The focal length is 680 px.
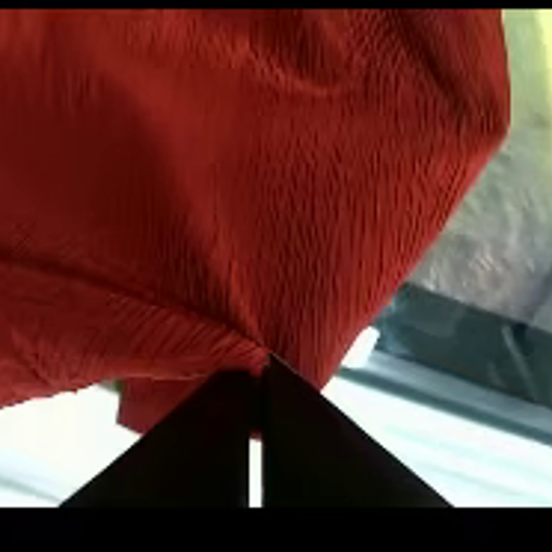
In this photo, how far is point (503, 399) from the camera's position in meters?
0.398

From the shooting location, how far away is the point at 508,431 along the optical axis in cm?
40.9

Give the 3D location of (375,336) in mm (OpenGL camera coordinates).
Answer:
(55, -34, -379)

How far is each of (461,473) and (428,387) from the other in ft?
0.225

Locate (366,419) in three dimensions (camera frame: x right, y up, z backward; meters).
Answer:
(0.054, -0.085, -0.404)

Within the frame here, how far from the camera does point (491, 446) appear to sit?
0.414 m

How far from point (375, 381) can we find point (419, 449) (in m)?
0.058

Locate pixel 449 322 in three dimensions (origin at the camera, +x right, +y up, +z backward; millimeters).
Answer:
(94, -25, -371)

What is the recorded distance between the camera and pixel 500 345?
378 mm

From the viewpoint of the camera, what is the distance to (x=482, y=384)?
394 millimetres

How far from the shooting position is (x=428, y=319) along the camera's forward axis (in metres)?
0.370

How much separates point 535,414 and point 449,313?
0.092 metres

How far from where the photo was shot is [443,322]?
371 millimetres

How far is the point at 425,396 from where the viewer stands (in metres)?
0.398

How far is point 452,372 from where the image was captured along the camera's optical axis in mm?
390
